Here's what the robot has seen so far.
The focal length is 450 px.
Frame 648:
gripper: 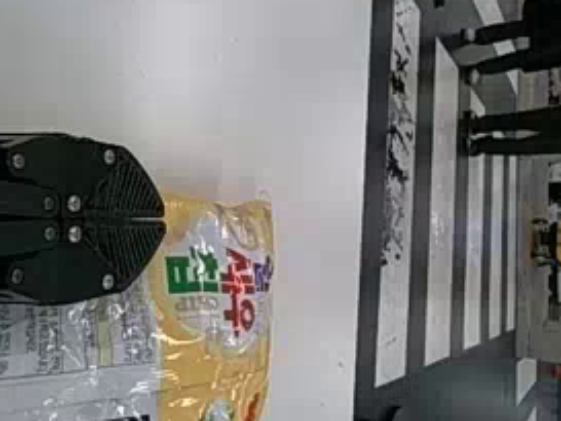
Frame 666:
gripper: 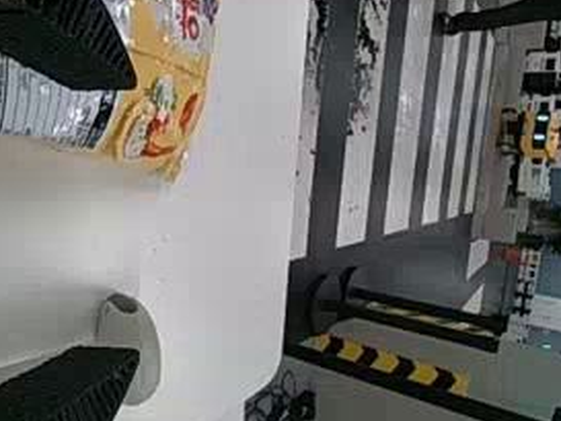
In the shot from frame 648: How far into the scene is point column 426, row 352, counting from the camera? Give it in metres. About 2.8m from the camera.
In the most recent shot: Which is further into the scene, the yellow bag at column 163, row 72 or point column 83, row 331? It's point column 83, row 331.
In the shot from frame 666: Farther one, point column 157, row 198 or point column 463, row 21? It's point column 463, row 21.
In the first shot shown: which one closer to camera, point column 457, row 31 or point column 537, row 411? Point column 457, row 31 is nearer.
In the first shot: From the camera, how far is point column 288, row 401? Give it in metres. Point column 288, row 401 sits about 0.4m away.
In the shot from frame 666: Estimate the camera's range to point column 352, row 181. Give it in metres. I'd estimate 2.5m.
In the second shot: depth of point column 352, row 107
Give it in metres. I'd say 2.4m.
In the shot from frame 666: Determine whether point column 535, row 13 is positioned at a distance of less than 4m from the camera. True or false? true
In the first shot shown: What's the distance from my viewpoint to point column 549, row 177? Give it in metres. Around 7.7m.
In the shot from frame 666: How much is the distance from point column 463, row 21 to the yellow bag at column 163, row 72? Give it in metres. Straight line: 3.9m.
